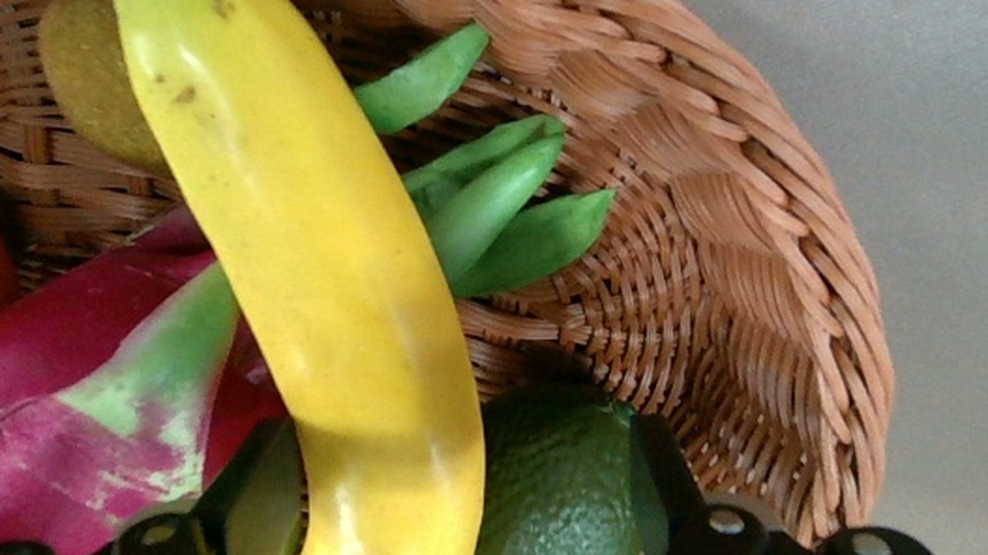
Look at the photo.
Would it be false to say the yellow-green fruit near column 79, row 29 is to the left of the banana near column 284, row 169 from the camera's view? no
Do you agree or disagree: the gripper isn't to the left of the yellow-green fruit near column 79, row 29 in the wrist camera image. agree
